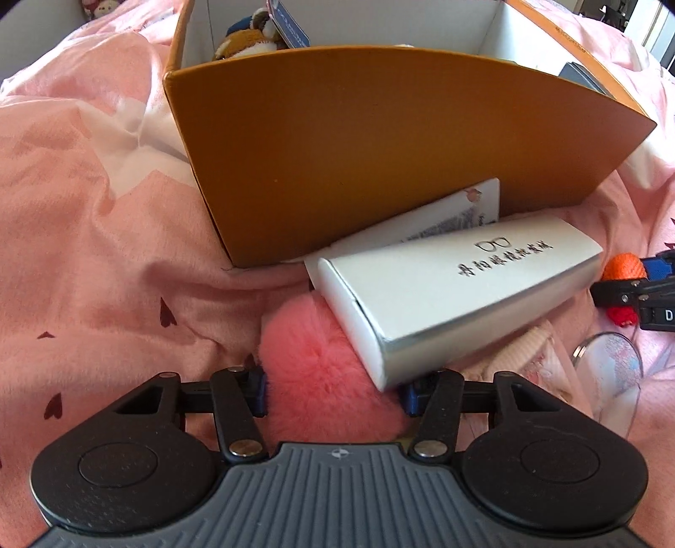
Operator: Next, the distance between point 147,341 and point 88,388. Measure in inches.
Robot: 1.8 in
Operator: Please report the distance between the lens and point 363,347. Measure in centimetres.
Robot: 10.1 cm
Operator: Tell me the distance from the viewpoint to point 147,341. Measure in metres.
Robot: 0.129 m
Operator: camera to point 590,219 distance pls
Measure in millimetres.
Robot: 197 mm
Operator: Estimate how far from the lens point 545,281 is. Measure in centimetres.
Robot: 11.2 cm
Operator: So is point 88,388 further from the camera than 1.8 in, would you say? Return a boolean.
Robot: true
